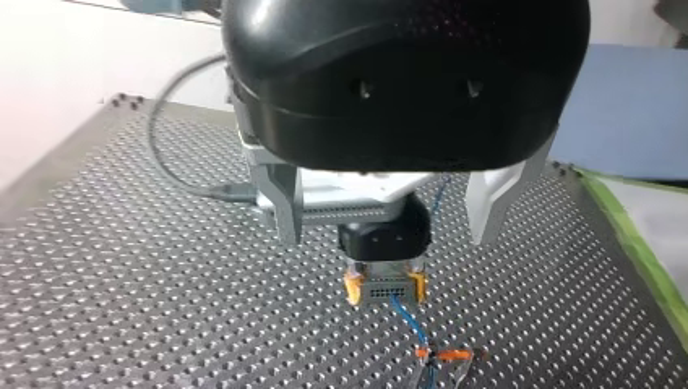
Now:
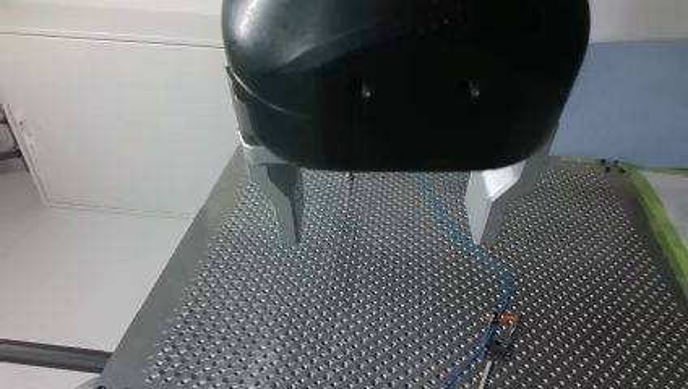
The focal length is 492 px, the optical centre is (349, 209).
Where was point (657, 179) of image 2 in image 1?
[618, 187]
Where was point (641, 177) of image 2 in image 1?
[601, 184]
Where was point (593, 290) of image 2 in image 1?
[557, 317]
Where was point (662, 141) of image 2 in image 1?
[620, 148]
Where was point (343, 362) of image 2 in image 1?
out of view
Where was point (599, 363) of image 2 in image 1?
out of view
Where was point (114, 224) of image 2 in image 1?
out of view
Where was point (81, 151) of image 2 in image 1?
out of view
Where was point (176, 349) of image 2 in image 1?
out of view
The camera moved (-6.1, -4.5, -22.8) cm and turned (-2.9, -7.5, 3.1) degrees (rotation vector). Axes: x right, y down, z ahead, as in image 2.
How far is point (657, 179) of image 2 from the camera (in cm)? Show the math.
Same point in image 1: (618, 187)
Lens distortion: small
With the camera's turn undone = (618, 187) rotated by (2.9, 7.5, -3.1) degrees = (708, 141)
Disparity in x = 708 − 657 = 51 px
Pixels from centre = 708 − 349 = 359 px
Depth = (focal length × move right − pixels from centre × move ahead) ÷ disparity = (492 × (-6.1) − 359 × (-22.8)) ÷ 51 = (-3001.2 − (-8185.2)) ÷ 51 = 5184 ÷ 51 = 101.6 cm
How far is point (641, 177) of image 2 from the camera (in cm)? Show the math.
Same point in image 1: (601, 184)
Lens distortion: small
With the camera's turn undone = (601, 184) rotated by (2.9, 7.5, -3.1) degrees = (688, 139)
Disparity in x = 688 − 641 = 47 px
Pixels from centre = 688 − 349 = 339 px
Depth = (focal length × move right − pixels from centre × move ahead) ÷ disparity = (492 × (-6.1) − 339 × (-22.8)) ÷ 47 = (-3001.2 − (-7729.2)) ÷ 47 = 4728 ÷ 47 = 100.6 cm
